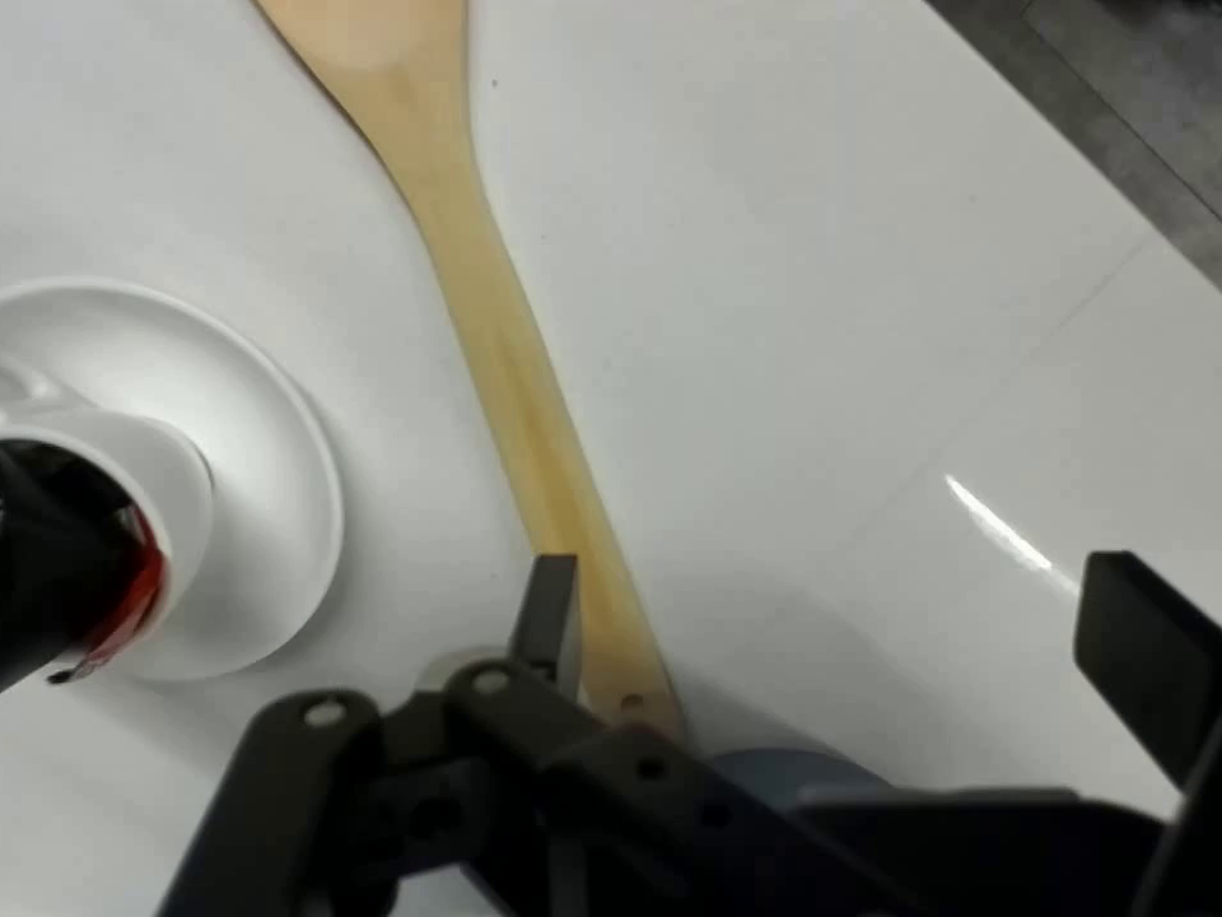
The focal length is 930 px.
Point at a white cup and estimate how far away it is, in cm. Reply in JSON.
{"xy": [17, 403], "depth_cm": 25.6}
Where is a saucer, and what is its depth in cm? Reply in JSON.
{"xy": [124, 341], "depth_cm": 26.5}
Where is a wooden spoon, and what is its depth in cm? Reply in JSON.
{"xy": [378, 49], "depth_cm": 23.6}
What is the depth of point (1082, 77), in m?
0.984
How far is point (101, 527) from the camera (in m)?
0.230
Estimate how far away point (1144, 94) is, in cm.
98.7
